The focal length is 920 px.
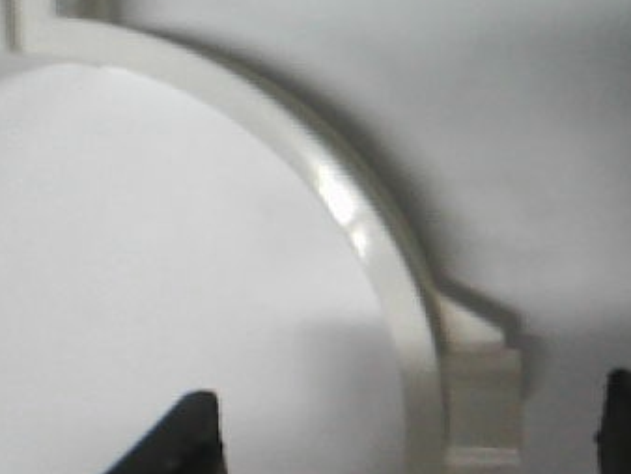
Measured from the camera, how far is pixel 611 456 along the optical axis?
0.108 m

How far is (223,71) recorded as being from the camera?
0.447 ft

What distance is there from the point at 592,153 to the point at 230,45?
0.207ft

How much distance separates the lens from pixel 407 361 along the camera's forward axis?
0.137 m

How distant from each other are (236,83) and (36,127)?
48 millimetres

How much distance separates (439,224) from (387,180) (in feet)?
0.038

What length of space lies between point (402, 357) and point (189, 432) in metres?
0.044

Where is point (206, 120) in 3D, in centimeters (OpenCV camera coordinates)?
(-1.9, -2.0, 16.0)

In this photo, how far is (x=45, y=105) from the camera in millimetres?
166

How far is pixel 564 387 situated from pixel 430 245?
0.106 ft

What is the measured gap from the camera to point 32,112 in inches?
6.55

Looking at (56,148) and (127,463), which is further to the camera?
(56,148)

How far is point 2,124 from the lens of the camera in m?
0.167

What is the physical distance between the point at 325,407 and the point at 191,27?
6.9 cm

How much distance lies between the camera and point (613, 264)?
14.7 centimetres

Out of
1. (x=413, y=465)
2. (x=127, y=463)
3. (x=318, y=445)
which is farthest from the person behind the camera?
(x=318, y=445)

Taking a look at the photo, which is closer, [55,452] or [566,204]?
[566,204]

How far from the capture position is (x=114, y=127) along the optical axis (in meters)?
0.164

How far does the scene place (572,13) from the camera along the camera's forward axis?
144 millimetres

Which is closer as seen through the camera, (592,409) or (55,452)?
(592,409)

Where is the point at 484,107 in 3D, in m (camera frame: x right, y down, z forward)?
(0.028, -0.021, 0.149)

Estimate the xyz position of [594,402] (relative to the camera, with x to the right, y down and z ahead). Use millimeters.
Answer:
(46, 27, 150)

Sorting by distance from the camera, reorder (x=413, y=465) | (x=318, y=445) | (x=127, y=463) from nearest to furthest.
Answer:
(x=127, y=463)
(x=413, y=465)
(x=318, y=445)
